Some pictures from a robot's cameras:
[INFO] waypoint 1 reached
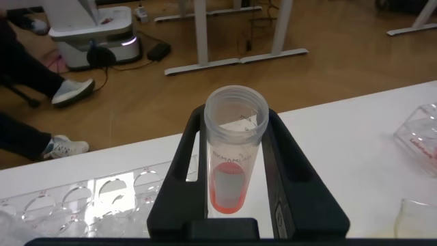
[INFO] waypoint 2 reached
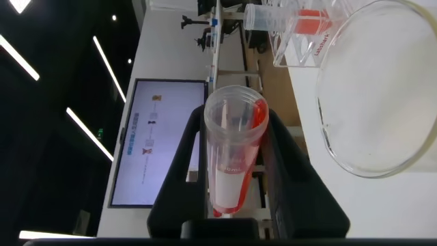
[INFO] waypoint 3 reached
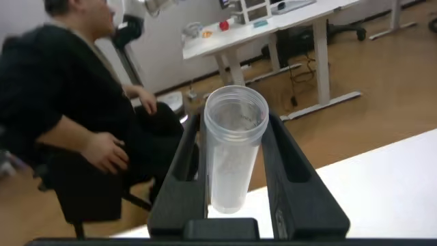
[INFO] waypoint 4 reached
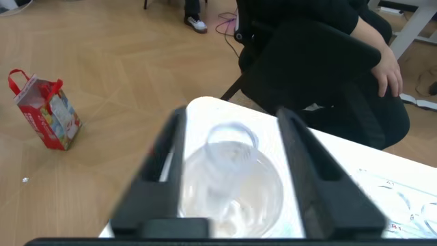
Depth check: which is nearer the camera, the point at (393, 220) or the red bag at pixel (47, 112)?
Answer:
The point at (393, 220).
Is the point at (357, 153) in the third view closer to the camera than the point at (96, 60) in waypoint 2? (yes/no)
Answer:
Yes.
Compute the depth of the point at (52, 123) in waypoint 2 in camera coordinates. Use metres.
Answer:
3.94 m.
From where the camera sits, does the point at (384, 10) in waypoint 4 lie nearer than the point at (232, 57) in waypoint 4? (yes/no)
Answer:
No.
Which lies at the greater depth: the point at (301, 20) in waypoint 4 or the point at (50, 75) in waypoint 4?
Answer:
The point at (50, 75) in waypoint 4.
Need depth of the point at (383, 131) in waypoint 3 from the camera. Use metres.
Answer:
1.31 m.
